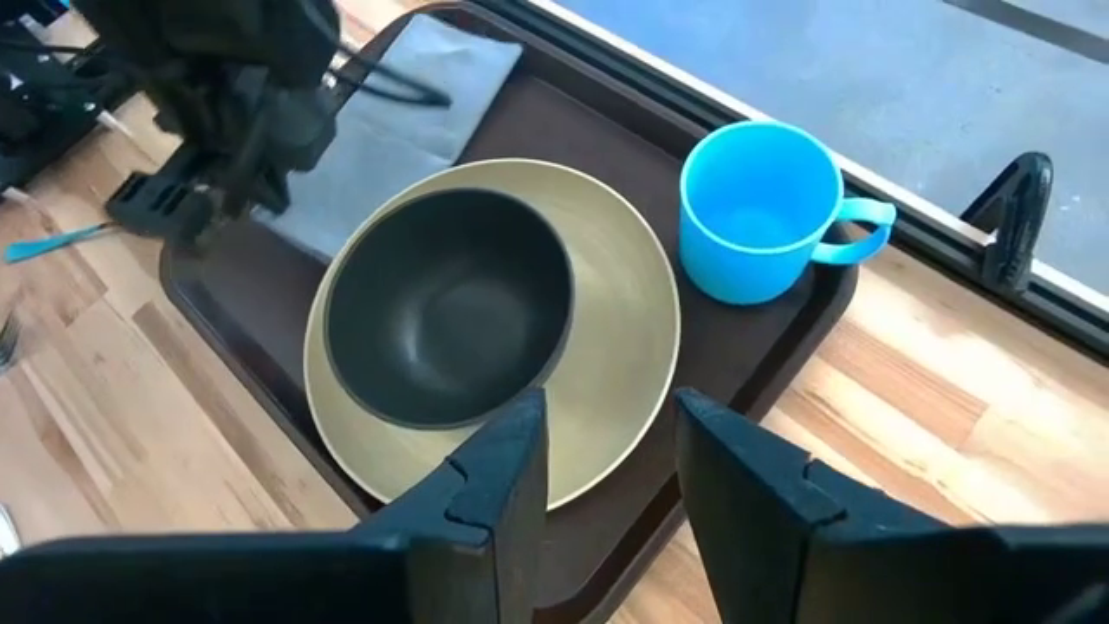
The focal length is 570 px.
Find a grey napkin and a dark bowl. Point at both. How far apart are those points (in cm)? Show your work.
Grey napkin: at (399, 141), depth ≈ 46.8 cm
Dark bowl: at (447, 309), depth ≈ 38.2 cm
Offset across the image ≈ 15.3 cm
Depth offset = 46.8 - 38.2 = 8.6 cm
Total distance = √(offset across the image² + depth offset²) = √(15.3² + 8.6²) = 17.6 cm
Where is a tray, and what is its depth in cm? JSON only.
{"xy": [567, 118], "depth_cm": 46.0}
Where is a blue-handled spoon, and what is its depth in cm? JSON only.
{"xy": [25, 250], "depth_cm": 50.6}
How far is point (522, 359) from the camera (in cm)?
35.8
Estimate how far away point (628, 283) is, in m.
0.382
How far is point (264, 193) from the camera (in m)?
0.390
